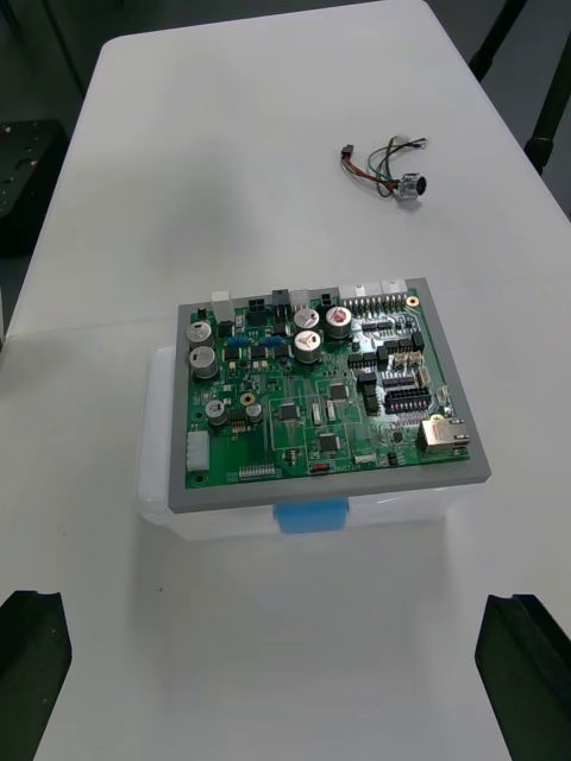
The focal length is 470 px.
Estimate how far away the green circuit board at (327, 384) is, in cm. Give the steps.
Real size ≈ 16.9 cm
Opposite edges: (188, 398), (441, 373)
Apparent size = √((441 − 188)² + (398 − 373)²) = 254 px
Depth = focal length × real size ÷ apparent size = 470 × 16.9 ÷ 254 = 31.3 cm
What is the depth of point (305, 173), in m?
0.696
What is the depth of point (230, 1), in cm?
295.3
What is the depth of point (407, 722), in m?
0.328
